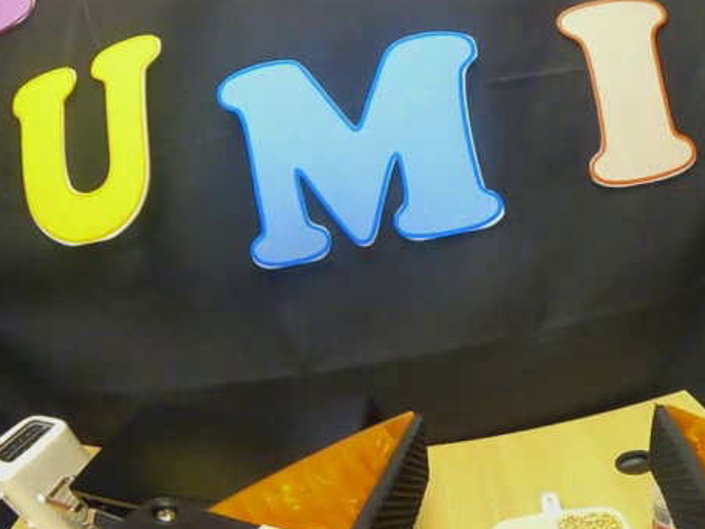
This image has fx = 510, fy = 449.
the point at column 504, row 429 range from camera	68 centimetres
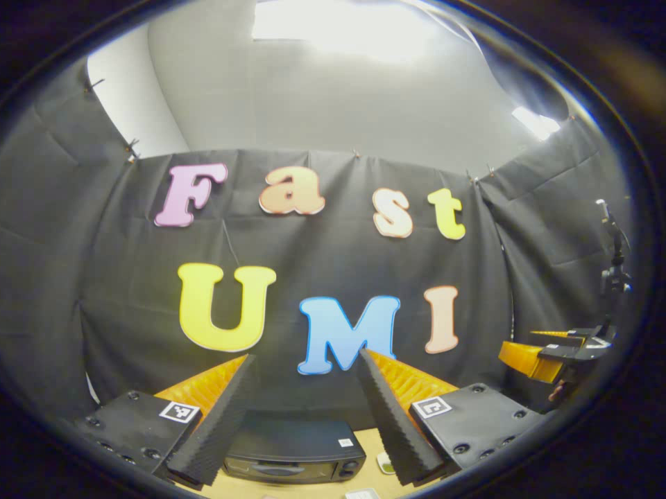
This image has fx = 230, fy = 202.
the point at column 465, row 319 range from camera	82 centimetres
